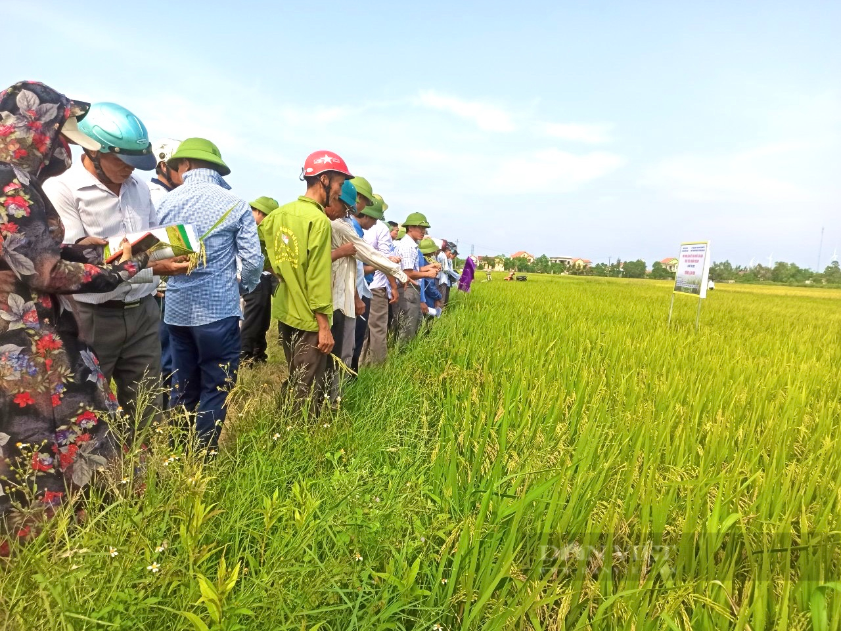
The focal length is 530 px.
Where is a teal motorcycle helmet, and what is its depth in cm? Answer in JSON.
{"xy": [119, 134], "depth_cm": 198.0}
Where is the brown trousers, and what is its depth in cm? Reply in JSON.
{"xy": [303, 366], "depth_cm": 257.9}
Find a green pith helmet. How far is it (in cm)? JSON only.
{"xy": [200, 153], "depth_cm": 267.0}
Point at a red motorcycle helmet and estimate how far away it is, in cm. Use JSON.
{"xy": [324, 165], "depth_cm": 260.2}
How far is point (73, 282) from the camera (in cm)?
169.8
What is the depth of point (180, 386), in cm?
267.2
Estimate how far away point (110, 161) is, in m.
2.069
